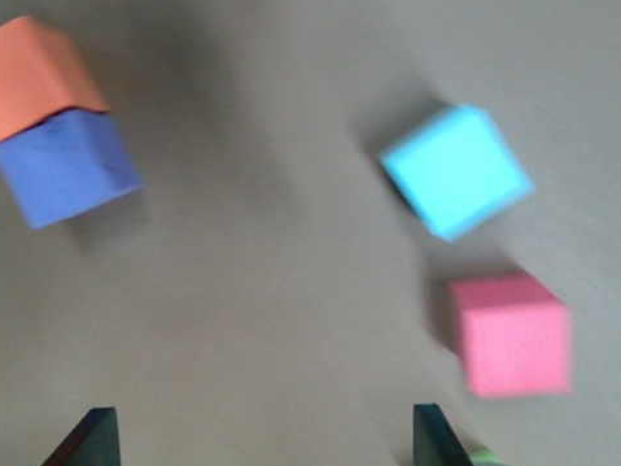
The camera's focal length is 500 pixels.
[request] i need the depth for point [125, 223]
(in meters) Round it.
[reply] 0.39 meters
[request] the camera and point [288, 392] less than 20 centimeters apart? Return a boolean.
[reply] false
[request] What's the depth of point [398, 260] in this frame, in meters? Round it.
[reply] 0.38 meters
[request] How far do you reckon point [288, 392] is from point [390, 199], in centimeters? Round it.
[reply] 18 centimeters
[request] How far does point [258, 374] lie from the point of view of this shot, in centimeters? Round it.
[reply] 41 centimeters
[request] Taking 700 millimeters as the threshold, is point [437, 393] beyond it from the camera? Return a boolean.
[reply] false
